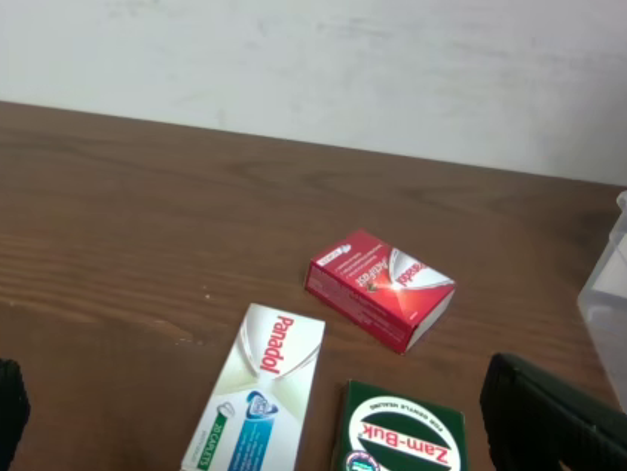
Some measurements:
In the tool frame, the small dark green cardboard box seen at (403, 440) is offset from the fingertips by 8.3 centimetres to the right, 14.1 centimetres down and 9.8 centimetres forward.
